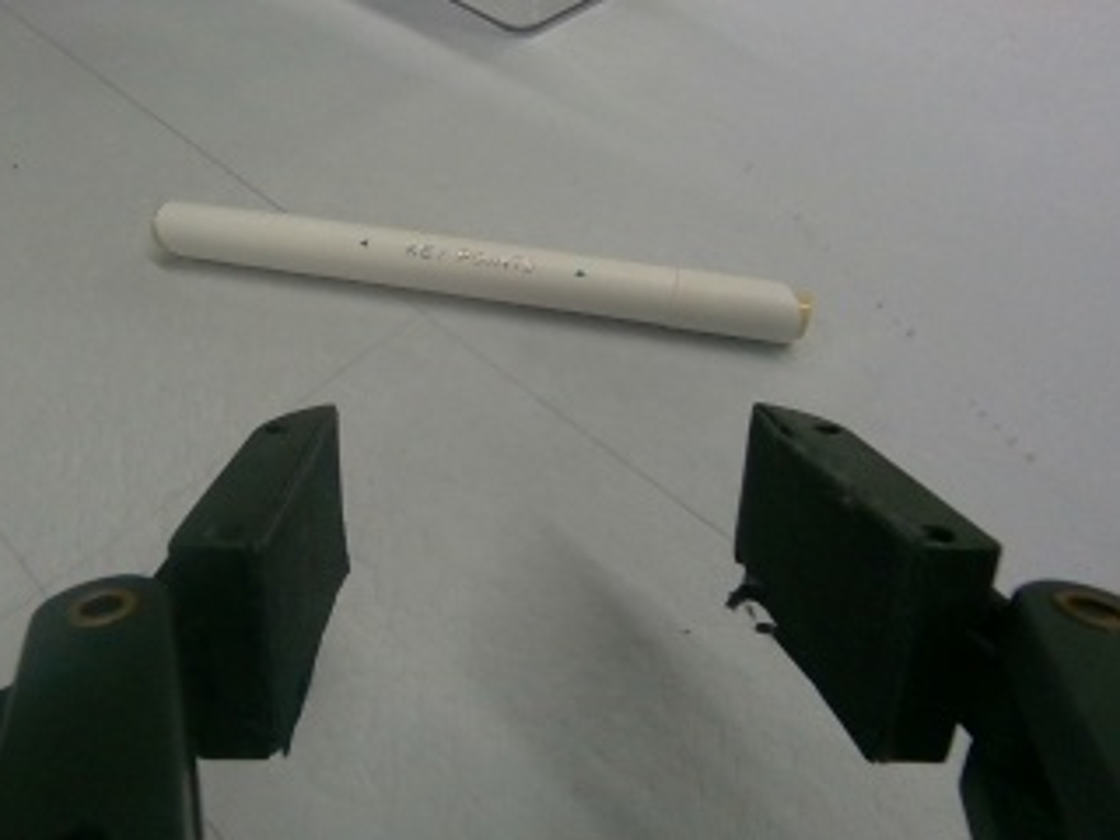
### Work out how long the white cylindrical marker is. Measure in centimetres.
14.6 cm

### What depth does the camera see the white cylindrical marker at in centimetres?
16.5 cm

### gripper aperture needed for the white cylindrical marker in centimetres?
1.2 cm

